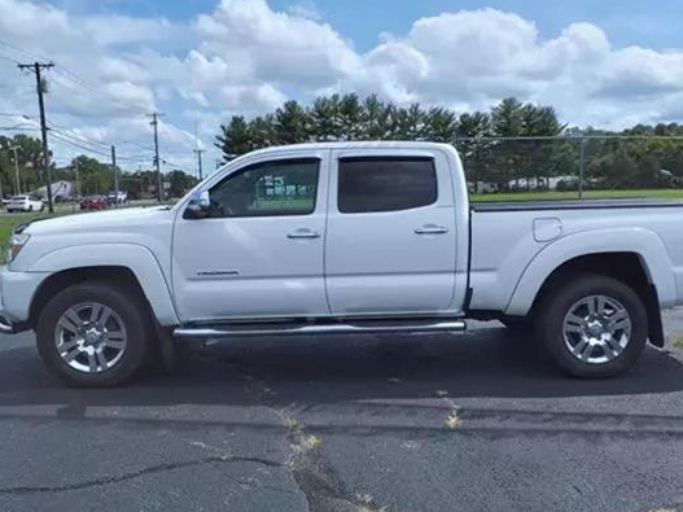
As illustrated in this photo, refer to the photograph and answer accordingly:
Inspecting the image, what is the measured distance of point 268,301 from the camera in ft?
16.8

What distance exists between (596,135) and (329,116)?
94.1ft

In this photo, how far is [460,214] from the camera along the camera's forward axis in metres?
5.08

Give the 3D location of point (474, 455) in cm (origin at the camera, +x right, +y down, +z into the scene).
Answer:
(81, 121, 378)

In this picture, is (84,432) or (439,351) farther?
(439,351)

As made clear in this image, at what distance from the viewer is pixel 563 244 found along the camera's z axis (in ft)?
16.4

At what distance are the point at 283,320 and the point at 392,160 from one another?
1.62m

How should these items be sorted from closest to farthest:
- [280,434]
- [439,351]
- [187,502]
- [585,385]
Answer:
[187,502] → [280,434] → [585,385] → [439,351]

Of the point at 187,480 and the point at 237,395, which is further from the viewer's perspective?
the point at 237,395

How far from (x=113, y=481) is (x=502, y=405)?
8.86 ft

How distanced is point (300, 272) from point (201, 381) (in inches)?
51.9

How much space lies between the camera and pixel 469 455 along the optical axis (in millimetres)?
3781

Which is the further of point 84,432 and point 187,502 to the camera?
point 84,432

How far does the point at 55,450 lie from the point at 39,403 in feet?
3.47

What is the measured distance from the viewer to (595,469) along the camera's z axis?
353cm

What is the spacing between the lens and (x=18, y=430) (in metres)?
4.42

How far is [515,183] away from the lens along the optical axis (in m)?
12.3

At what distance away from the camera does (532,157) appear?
41.2 feet

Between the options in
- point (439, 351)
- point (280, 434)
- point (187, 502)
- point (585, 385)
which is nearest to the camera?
point (187, 502)

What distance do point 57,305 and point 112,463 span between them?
1.84m

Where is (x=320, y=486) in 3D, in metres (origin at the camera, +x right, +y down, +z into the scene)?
(-0.11, 1.27, 3.47)

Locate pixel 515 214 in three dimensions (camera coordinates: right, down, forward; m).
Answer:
(1.41, -0.34, 5.07)

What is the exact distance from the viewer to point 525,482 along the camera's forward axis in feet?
11.2
